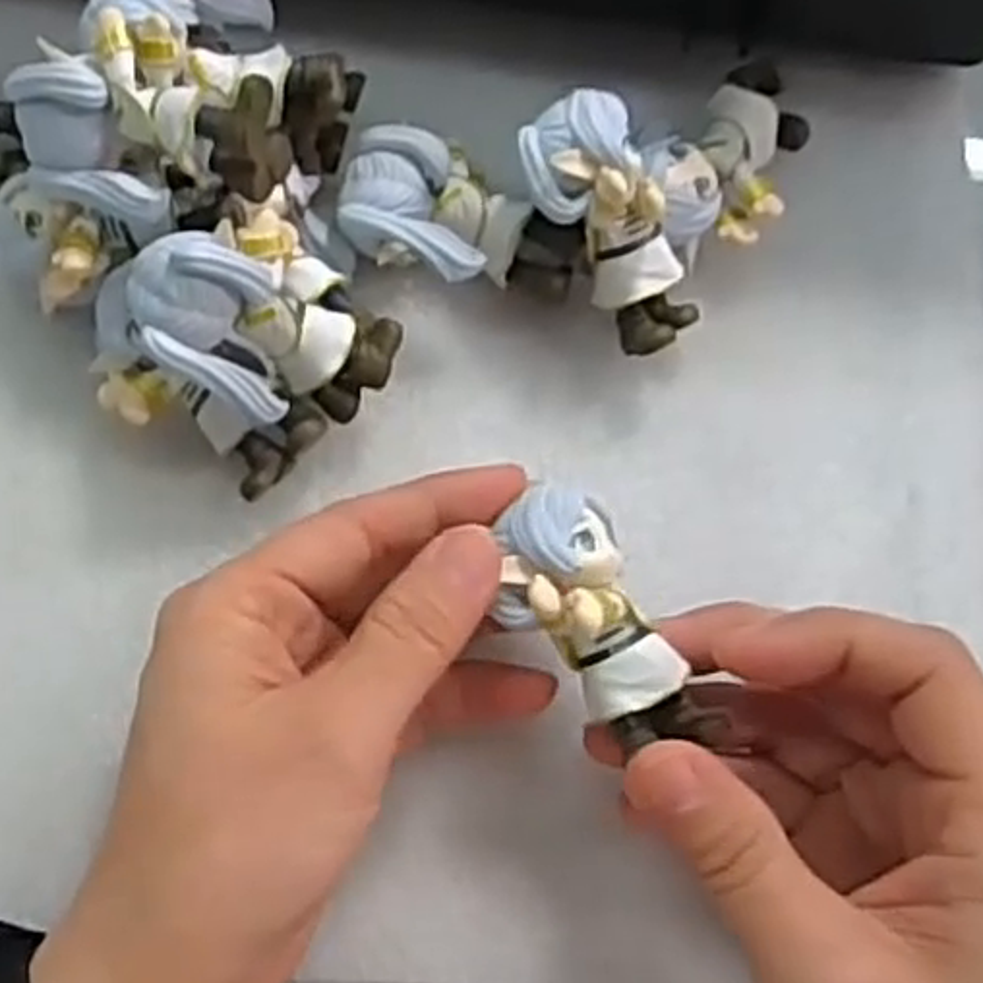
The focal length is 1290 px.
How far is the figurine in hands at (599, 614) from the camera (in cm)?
26.4
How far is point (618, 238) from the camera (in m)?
0.29
